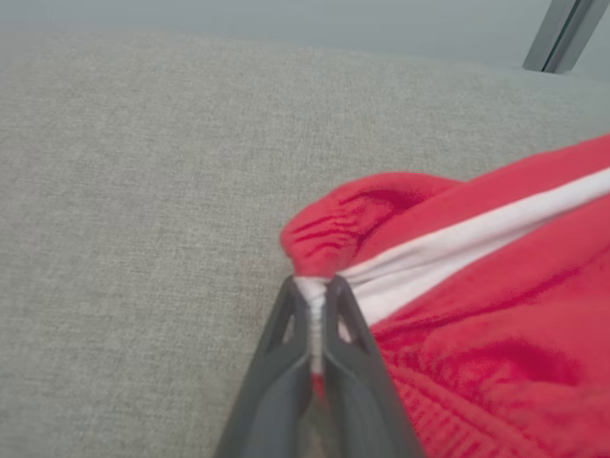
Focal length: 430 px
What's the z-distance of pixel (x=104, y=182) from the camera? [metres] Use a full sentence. Relative to the camera, pixel (x=104, y=182) sits at a depth of 0.165 meters.
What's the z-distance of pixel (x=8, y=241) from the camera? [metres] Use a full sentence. Relative to the camera, pixel (x=8, y=241) sits at a depth of 0.143 meters.
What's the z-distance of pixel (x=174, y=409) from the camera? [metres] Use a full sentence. Relative to the camera, pixel (x=174, y=409) sits at a depth of 0.111 meters.
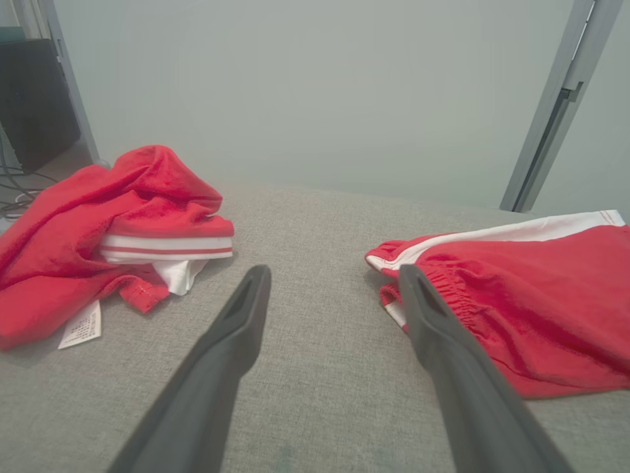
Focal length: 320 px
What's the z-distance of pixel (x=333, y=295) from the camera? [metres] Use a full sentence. Relative to the camera, pixel (x=333, y=295) sits at a depth of 0.245 meters.
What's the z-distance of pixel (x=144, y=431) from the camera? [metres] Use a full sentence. Relative to the camera, pixel (x=144, y=431) sits at a depth of 0.057 meters.
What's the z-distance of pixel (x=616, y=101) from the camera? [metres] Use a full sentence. Relative to the camera, pixel (x=616, y=101) sits at a depth of 0.513 meters.
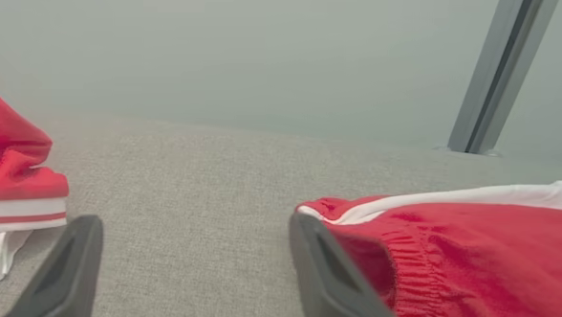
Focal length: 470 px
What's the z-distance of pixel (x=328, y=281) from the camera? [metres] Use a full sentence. Relative to the camera, pixel (x=328, y=281) sits at a depth of 0.084 meters.
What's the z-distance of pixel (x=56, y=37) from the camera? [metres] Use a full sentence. Relative to the camera, pixel (x=56, y=37) sits at a depth of 0.663 meters.
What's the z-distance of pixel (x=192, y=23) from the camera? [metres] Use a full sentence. Relative to the camera, pixel (x=192, y=23) sits at a depth of 0.654 meters.
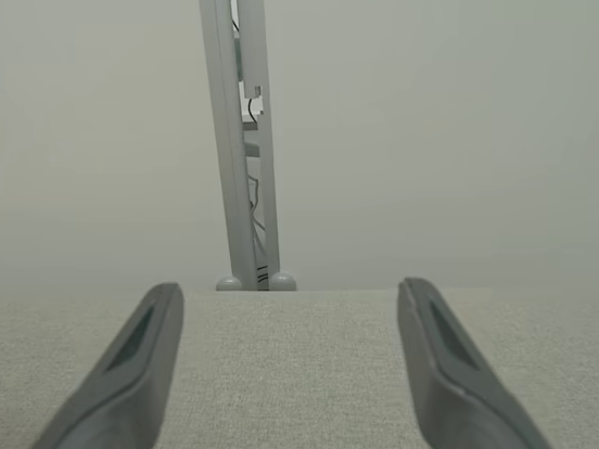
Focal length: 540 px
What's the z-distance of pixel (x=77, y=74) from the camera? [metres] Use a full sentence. Relative to the camera, pixel (x=77, y=74) sits at a depth of 0.648 meters.
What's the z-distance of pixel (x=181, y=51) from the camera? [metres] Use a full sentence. Relative to the camera, pixel (x=181, y=51) sits at a depth of 0.634 meters.
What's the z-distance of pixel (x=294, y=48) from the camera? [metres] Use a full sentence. Relative to the camera, pixel (x=294, y=48) sits at a depth of 0.631 meters.
